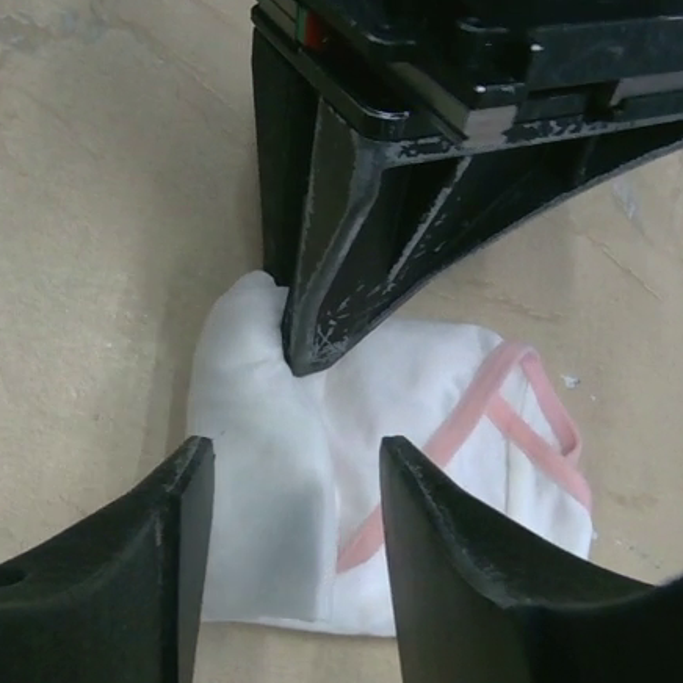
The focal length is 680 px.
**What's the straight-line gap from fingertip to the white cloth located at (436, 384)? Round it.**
3 inches

